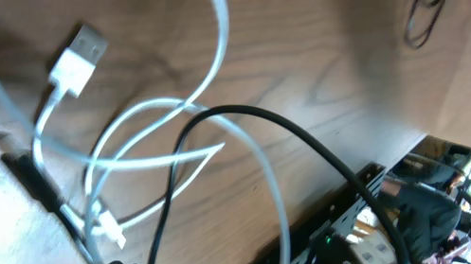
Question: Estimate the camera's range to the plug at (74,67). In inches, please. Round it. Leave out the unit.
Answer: 5

